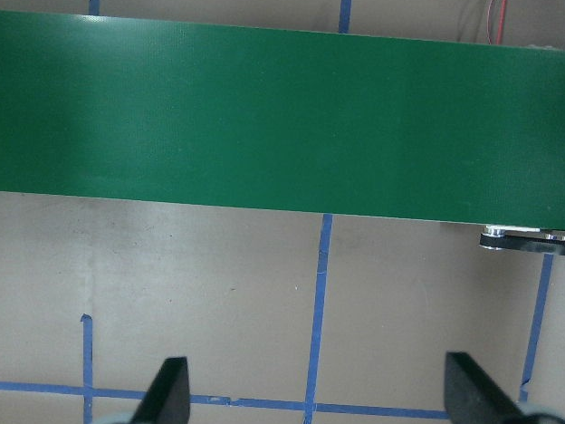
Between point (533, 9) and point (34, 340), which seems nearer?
point (533, 9)

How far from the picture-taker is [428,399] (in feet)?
1.518

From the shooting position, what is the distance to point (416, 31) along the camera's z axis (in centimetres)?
40.3

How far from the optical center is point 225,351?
452 millimetres

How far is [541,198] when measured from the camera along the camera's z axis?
356mm

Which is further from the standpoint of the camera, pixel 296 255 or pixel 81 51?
pixel 296 255

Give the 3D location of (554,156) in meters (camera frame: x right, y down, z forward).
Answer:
(0.228, -0.047, 0.351)

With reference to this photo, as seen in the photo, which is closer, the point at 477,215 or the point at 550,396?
the point at 477,215

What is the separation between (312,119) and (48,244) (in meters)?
0.300

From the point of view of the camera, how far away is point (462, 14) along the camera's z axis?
1.315 ft

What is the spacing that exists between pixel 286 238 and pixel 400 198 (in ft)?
0.426

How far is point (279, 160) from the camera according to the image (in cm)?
35.1

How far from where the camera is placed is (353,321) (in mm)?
448

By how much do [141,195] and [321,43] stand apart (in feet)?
0.634

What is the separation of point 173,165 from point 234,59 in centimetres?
10.0

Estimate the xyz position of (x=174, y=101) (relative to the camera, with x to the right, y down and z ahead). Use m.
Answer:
(-0.089, -0.090, 0.344)

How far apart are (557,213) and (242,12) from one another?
335 millimetres

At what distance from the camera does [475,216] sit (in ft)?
1.171

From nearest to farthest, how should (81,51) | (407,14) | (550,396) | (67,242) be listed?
(81,51) → (407,14) → (67,242) → (550,396)

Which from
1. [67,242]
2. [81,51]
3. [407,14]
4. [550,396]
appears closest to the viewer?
[81,51]

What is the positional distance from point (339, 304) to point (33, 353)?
33.3 centimetres

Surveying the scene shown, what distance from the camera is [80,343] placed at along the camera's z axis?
449 mm

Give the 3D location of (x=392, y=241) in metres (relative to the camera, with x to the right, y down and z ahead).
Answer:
(0.114, 0.030, 0.435)
